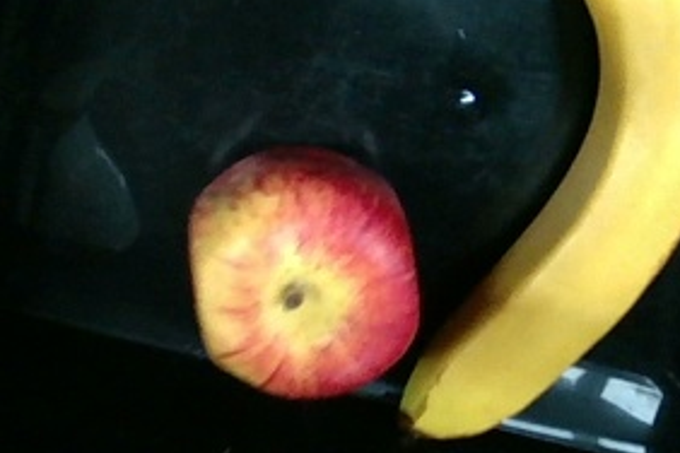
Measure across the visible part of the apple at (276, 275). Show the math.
True size ≈ 6.2 cm
Endpoints: (194, 286), (416, 258)
Apparent size = sqrt((416 - 194)^2 + (286 - 258)^2) = 224 px
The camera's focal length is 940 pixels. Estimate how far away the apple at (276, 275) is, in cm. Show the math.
Distance from the camera = focal length * true size / apparent size = 940 * 6.2 / 224 = 26.0 cm
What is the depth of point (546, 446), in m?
0.338
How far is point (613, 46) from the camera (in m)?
0.281
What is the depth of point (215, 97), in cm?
31.0
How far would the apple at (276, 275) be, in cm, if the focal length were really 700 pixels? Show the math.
Distance from the camera = focal length * true size / apparent size = 700 * 6.2 / 224 = 19.4 cm
